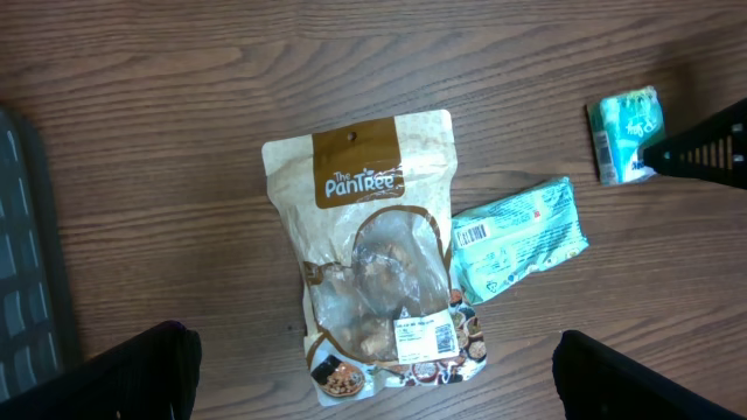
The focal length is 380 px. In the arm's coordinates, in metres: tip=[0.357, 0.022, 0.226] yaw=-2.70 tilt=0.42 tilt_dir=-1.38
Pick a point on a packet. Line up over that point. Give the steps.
Packet: at (358, 176)
Spot straight below the gripper: (345, 241)
Gap right in the picture ≈ 0.010 m
Gap up in the picture ≈ 0.049 m
Picture right, in the arm's axes = (cos(yaw), sin(yaw)) = (cos(-2.70), sin(-2.70)) = (-0.904, -0.427)
Picture up, in the arm's axes = (-sin(yaw), cos(yaw)) = (0.427, -0.904)
Move = gap right × picture right + gap up × picture up = 0.010 × (-0.904, -0.427) + 0.049 × (0.427, -0.904) = (0.012, -0.049) m
New position = tip + move = (0.357, 0.022) + (0.012, -0.049) = (0.369, -0.027) m
Length of the move = √(0.012² + (-0.049)²) = 0.050 m
Lined up before moving (within 0.02 m)? 0.050 ≥ 0.02, so no
